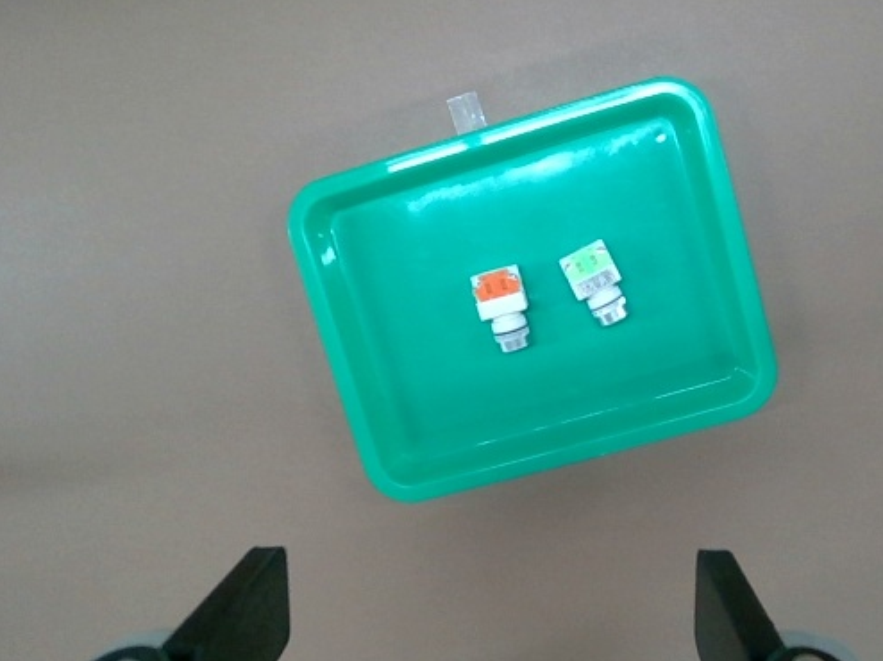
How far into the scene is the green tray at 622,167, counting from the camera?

About 53.7 centimetres from the camera.

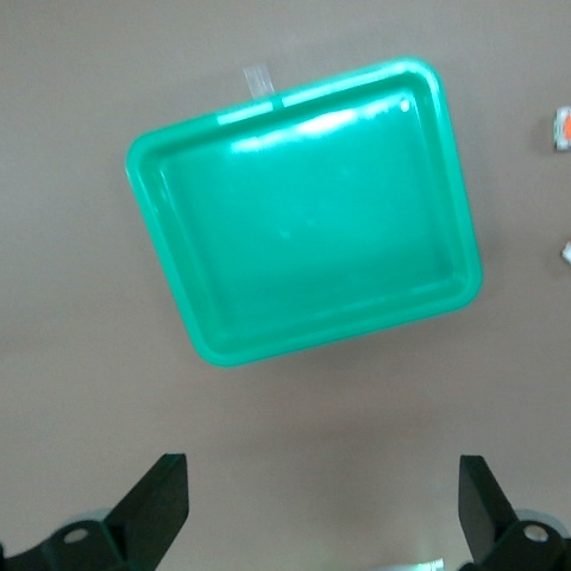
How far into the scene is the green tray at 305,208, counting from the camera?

About 50.5 centimetres from the camera.

